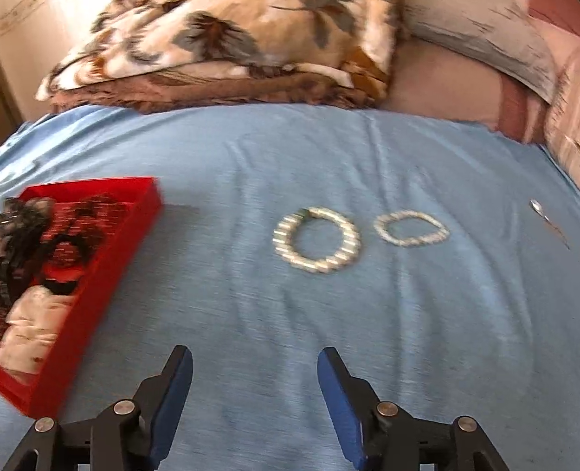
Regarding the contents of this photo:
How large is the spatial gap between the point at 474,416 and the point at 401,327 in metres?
0.088

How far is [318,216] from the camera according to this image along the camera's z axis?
260 millimetres

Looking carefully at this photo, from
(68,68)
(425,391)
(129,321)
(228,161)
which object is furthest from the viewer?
(68,68)

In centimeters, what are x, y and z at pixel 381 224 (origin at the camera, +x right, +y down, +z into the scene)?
(8.5, -1.2, 25.6)

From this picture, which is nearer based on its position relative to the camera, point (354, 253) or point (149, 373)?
point (149, 373)

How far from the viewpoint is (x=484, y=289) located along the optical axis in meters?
0.204

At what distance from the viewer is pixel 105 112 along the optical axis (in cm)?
46.5

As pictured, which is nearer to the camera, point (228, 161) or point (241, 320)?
point (241, 320)

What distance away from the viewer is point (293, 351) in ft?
0.568

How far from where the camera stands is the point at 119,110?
46.7 centimetres

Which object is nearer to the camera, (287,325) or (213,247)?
(287,325)

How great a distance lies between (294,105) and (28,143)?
2.041ft

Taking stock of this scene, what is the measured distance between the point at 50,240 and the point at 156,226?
0.364 feet

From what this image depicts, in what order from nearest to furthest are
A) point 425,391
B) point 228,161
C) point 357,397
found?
point 357,397, point 425,391, point 228,161

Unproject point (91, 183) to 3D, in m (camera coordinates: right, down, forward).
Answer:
(-0.220, -0.067, 0.262)

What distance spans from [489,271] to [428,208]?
0.295ft

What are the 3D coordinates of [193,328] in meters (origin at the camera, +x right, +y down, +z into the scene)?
(-0.067, 0.064, 0.183)

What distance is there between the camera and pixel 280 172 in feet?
1.013

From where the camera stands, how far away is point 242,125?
1.311 feet

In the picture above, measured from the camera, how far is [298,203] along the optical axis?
0.273 metres

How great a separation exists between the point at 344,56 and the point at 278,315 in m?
0.456

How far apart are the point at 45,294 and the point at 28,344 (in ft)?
0.147

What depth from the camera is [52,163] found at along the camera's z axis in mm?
382
